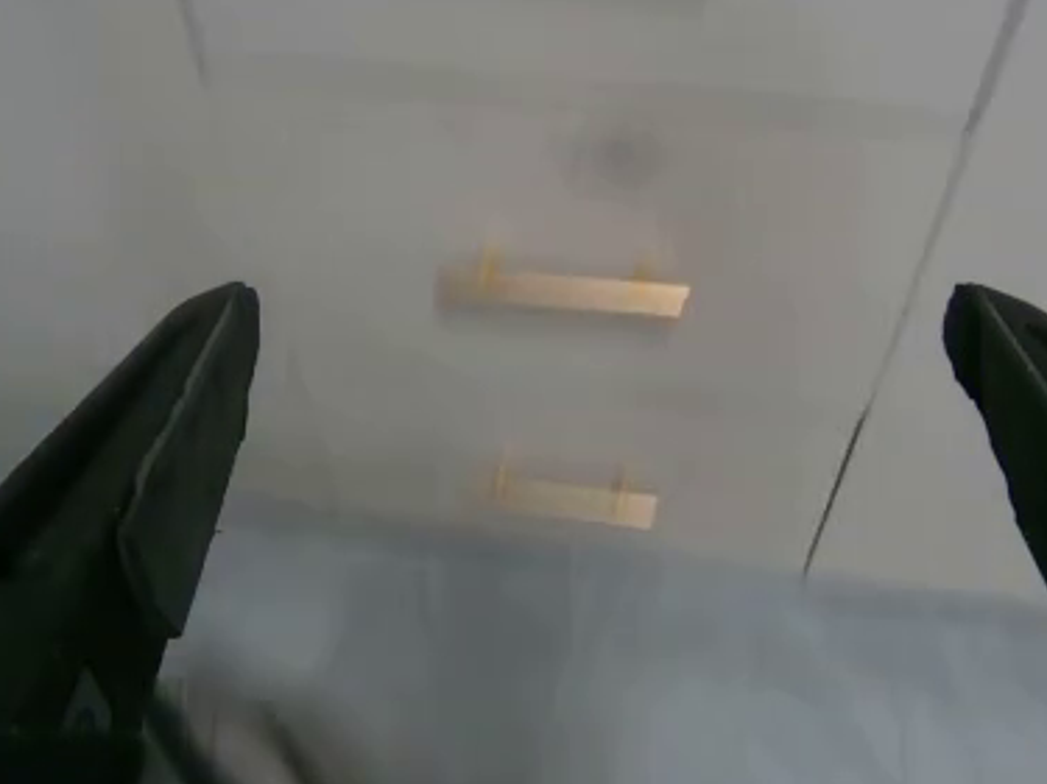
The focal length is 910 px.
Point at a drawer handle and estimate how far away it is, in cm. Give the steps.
Position in the image: (596, 503)
Endpoints: (492, 481), (656, 503)
Apparent size = √((656 − 492)² + (503 − 481)²) = 165 px
Real size ≈ 12.9 cm
Depth = focal length × real size / apparent size = 910 × 12.9 / 165 = 71.1 cm
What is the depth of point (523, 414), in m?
0.66
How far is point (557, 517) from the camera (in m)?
0.74
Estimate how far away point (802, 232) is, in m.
0.51
